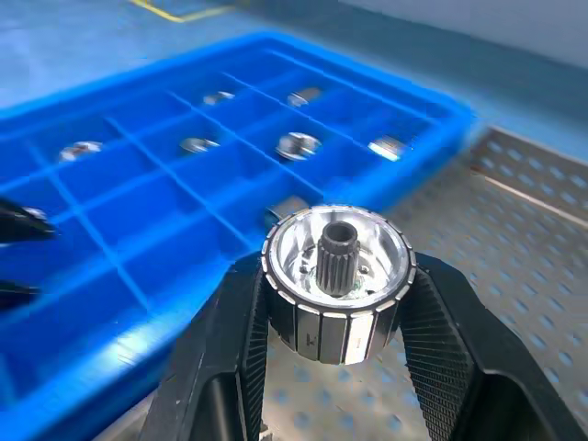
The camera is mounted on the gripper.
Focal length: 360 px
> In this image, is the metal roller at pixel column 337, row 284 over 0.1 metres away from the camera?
no
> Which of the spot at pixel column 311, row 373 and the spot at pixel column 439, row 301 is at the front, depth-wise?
spot at pixel column 439, row 301
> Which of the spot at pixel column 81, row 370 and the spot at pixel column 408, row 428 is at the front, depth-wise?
spot at pixel column 81, row 370
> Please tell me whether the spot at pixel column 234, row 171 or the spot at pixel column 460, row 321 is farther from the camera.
spot at pixel column 234, row 171
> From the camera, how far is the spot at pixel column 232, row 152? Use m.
0.264
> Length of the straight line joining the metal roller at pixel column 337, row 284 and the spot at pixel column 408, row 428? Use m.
0.129
